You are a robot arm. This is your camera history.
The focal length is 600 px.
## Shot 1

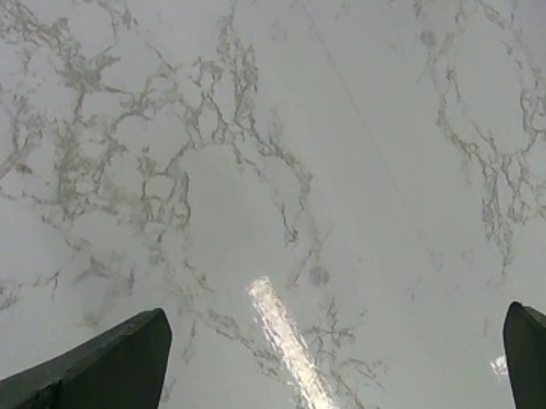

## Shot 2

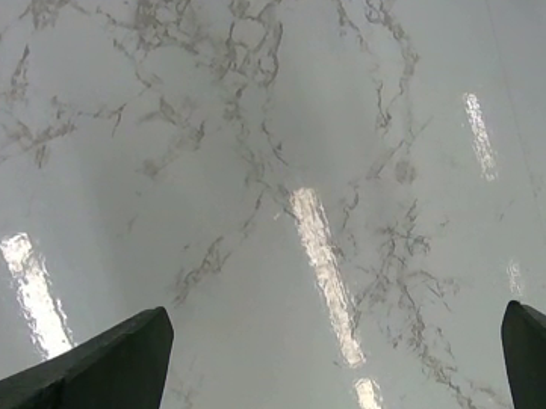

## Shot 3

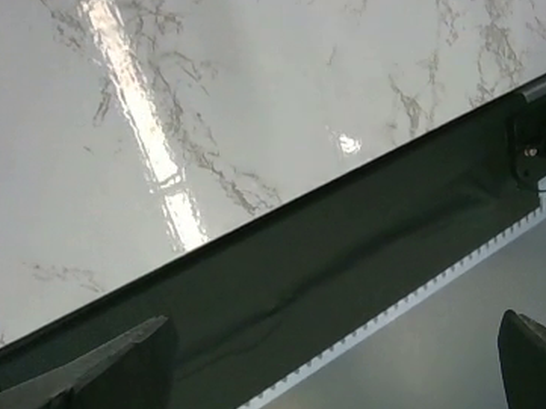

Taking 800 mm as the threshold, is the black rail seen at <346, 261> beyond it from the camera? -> nope
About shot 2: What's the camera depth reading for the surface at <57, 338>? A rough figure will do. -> 285 mm from the camera.
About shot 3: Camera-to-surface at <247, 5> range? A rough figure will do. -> 350 mm or so.
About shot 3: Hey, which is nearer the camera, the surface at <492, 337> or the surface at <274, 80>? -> The surface at <274, 80>, by the look of it.
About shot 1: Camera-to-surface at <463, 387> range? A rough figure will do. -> I'd estimate 382 mm.
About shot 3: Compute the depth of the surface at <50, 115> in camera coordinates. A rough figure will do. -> It's roughly 313 mm from the lens.
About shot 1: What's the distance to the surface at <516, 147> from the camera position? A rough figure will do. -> It's about 433 mm away.
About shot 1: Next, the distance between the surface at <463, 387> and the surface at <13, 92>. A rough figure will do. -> About 328 mm apart.
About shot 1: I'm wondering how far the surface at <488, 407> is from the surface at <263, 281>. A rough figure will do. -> ~180 mm
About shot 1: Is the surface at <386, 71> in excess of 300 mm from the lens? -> yep
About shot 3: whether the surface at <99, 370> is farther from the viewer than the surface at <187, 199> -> nope
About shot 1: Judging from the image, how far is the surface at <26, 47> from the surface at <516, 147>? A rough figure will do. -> 332 mm
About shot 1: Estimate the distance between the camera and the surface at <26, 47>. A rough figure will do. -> Depth: 348 mm.
